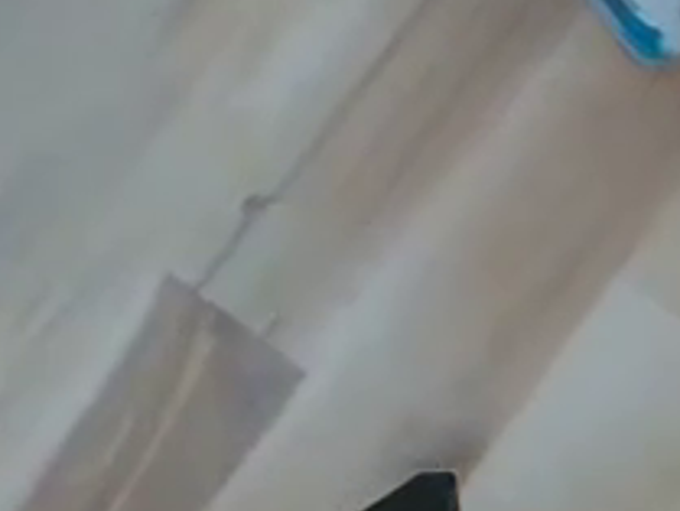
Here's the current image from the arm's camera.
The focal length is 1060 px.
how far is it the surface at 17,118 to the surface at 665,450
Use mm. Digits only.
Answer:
171
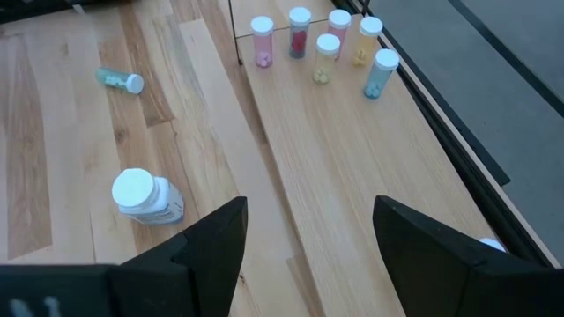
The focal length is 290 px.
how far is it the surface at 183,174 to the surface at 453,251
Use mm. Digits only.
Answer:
349
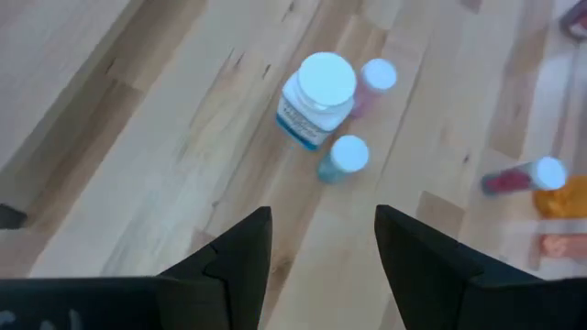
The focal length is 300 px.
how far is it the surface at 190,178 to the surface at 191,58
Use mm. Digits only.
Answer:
111
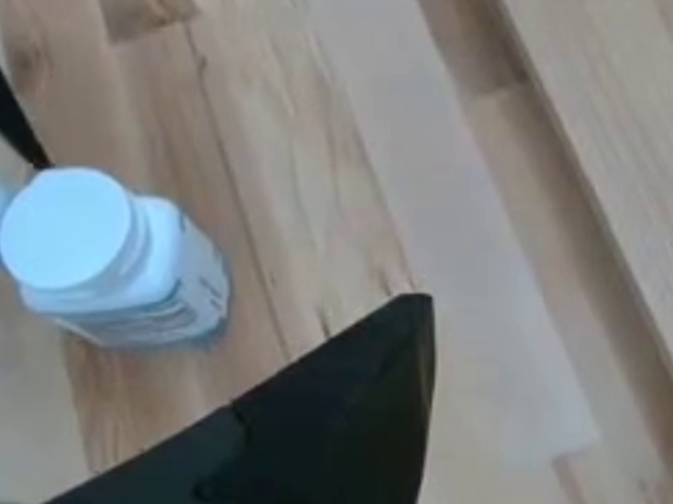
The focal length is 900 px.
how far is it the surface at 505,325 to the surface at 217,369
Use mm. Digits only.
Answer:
109
